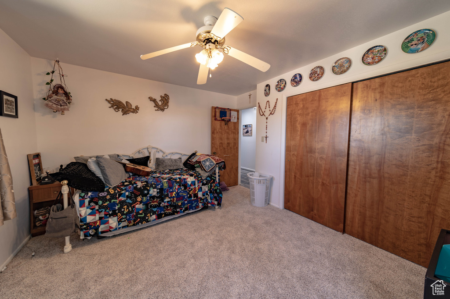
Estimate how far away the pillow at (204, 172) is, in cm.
293.2
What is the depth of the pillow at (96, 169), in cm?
217.4
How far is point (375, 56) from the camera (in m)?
1.96
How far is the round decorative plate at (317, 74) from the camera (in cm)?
249.2
